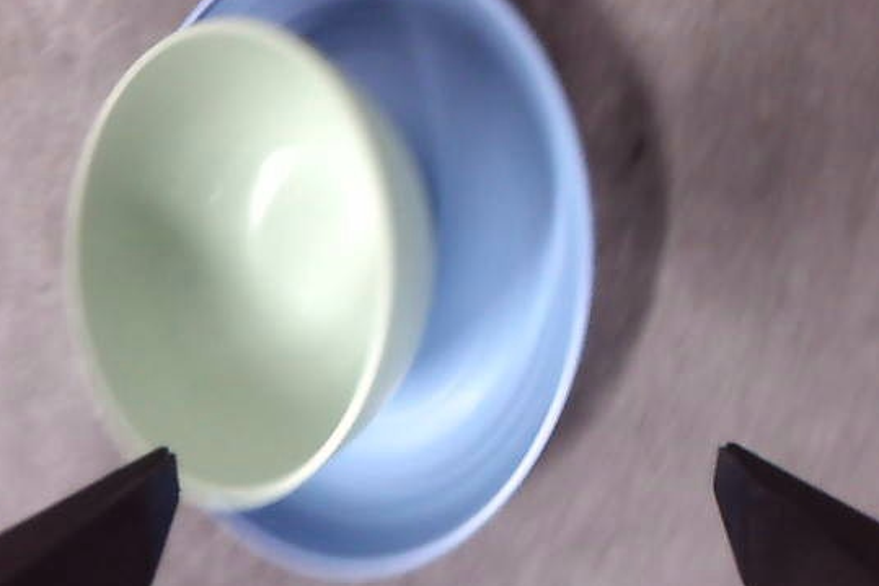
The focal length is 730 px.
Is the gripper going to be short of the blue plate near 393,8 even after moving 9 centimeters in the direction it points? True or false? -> True.
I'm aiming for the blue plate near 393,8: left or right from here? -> Left.
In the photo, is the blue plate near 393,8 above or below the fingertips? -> Above.
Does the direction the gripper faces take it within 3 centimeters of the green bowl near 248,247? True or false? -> False.
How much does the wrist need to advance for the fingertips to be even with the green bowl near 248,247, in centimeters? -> About 16.1 centimeters.
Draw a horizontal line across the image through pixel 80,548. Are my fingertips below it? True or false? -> False.
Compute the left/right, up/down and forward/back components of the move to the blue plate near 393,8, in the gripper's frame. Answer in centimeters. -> Left by 1.7 centimeters, up by 7.2 centimeters, forward by 15.5 centimeters.
